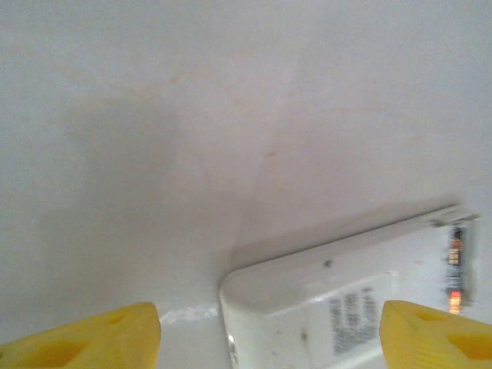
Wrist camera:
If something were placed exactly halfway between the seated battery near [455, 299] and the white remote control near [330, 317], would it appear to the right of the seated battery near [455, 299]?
no

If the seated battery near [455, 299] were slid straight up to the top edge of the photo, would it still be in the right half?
yes

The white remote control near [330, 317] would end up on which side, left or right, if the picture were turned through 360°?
right

